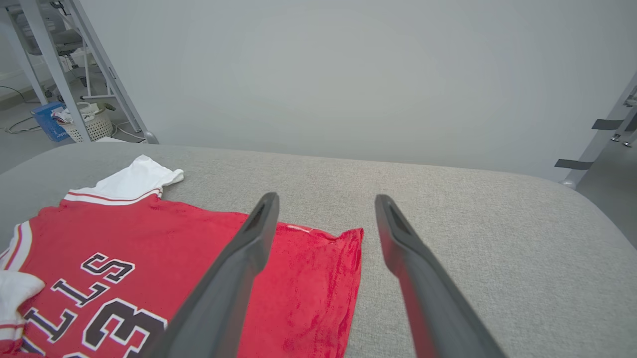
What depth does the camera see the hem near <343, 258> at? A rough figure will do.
~25 cm

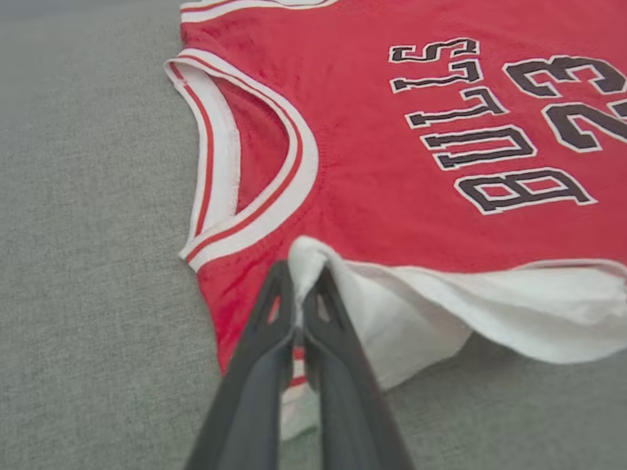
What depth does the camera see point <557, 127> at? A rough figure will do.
~26 cm

